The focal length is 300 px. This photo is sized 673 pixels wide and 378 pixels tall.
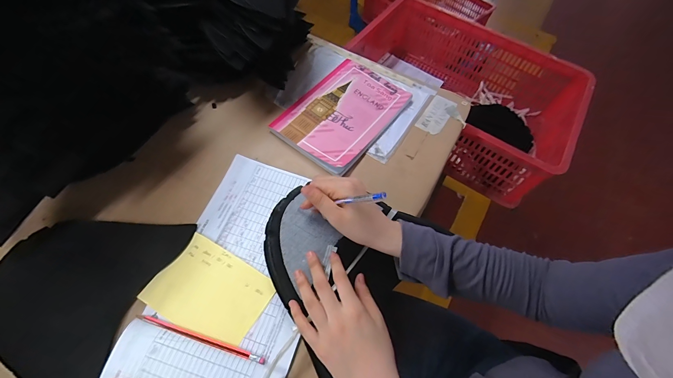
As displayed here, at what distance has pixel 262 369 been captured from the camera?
0.370 meters

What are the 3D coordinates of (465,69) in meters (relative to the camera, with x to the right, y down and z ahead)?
(0.420, -0.390, 0.979)

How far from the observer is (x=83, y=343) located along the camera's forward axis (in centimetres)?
37.9

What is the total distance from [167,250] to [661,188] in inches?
85.53

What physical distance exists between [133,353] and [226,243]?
0.167m

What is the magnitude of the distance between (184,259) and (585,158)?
1936mm

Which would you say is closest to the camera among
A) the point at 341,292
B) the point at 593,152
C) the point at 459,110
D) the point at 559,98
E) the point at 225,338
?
the point at 341,292

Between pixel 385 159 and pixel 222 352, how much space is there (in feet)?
1.272

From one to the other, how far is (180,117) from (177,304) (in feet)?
1.066

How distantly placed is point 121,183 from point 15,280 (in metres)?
0.177

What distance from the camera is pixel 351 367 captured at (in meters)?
0.315

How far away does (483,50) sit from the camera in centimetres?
91.9

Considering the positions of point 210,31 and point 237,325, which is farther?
point 210,31

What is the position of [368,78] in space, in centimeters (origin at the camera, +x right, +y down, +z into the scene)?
(6.6, -22.8, 61.7)

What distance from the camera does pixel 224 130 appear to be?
1.848 ft

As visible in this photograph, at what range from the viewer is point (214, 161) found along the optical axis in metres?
0.534

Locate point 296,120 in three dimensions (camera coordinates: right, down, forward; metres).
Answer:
(-0.074, -0.126, 0.554)

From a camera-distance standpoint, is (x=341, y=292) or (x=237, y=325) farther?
(x=237, y=325)

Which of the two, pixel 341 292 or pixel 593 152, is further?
pixel 593 152

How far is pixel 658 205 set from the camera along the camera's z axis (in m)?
1.461

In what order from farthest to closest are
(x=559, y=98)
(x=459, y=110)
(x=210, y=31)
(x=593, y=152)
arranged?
(x=593, y=152)
(x=559, y=98)
(x=459, y=110)
(x=210, y=31)

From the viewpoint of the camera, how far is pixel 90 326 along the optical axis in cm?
38.9

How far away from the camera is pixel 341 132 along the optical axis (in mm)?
555
